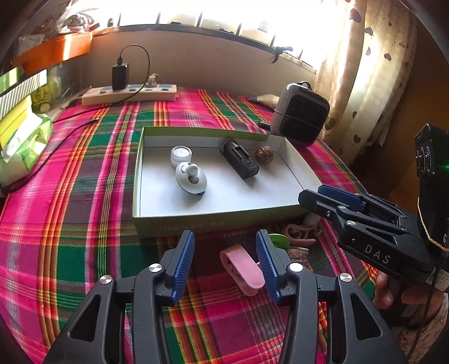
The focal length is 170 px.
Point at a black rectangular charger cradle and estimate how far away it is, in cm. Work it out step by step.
Location: (240, 160)
Edge pixels: (224, 141), (253, 176)
Apparent size = √((253 - 224)² + (176 - 141)²) = 45 px
Real size ≈ 6.7 cm
Distance from the camera = focal length × real size / apparent size = 170 × 6.7 / 45 = 25.3 cm
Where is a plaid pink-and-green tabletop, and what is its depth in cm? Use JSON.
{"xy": [84, 213], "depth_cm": 14.1}
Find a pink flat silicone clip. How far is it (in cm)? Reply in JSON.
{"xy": [243, 269], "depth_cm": 13.2}
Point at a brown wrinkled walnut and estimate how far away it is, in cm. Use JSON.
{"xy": [264, 153], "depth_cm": 25.8}
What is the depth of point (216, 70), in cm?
49.9
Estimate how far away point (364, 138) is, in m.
0.687
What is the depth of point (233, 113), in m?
0.401
